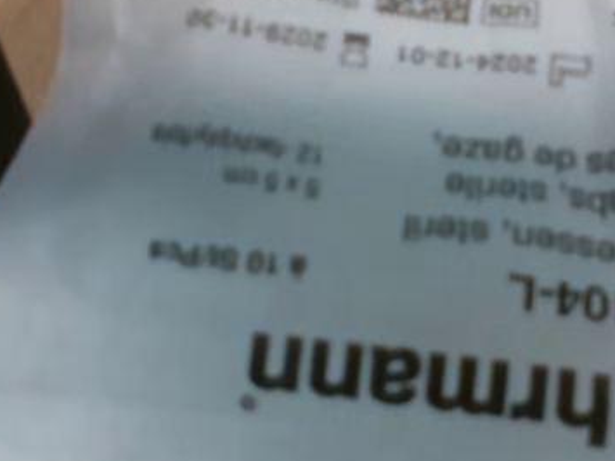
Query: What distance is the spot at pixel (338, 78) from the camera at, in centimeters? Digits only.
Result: 9.3
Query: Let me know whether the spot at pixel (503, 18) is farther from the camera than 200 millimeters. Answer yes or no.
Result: no
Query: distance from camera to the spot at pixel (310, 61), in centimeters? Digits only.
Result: 9.4
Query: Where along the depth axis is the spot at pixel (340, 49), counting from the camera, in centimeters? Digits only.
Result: 9.5
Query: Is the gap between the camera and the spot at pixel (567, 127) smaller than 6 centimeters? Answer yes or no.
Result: no
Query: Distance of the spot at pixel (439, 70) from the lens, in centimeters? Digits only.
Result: 9.3
